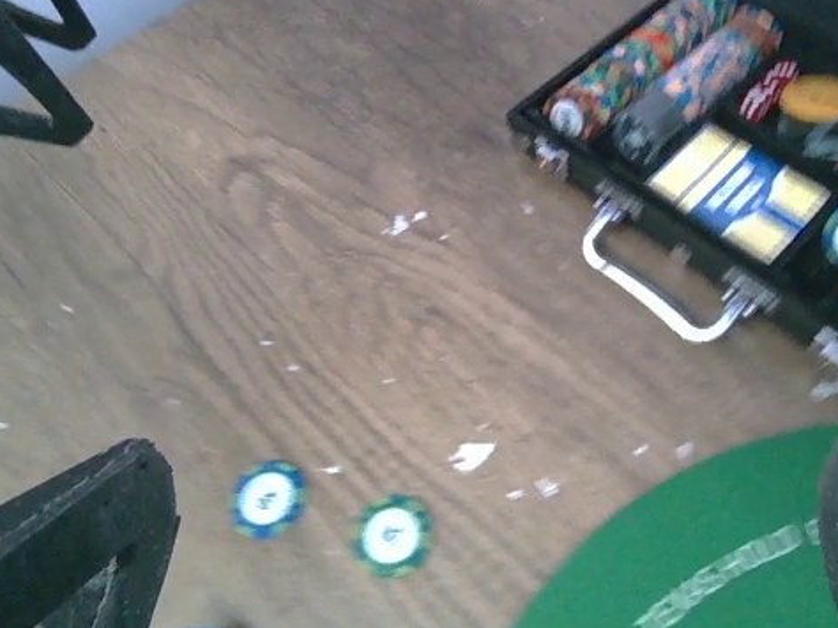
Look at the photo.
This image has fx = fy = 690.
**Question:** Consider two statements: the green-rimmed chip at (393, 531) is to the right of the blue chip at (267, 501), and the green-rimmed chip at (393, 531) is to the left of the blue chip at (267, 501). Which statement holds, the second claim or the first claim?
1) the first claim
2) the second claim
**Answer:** 1

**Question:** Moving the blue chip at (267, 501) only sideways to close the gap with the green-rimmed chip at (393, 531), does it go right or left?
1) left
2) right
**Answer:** 2

